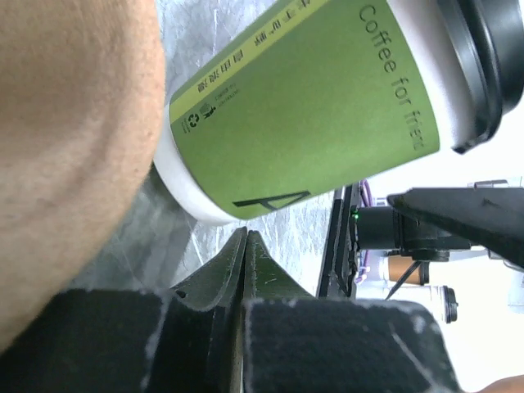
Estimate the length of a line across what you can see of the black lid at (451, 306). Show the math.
True size ≈ 7.4 cm
Edge pixels: (450, 288), (452, 321)
Size in pixels = √((452 − 450)² + (321 − 288)²) = 33 px
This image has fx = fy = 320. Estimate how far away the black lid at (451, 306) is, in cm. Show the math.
Depth = focal length × true size / size in pixels = 320 × 7.4 / 33 = 71.8 cm
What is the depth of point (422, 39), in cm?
8.4
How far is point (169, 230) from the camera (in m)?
0.149
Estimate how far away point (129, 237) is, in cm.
12.9
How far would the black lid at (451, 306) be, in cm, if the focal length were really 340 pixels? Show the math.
Depth = focal length × true size / size in pixels = 340 × 7.4 / 33 = 76.2 cm
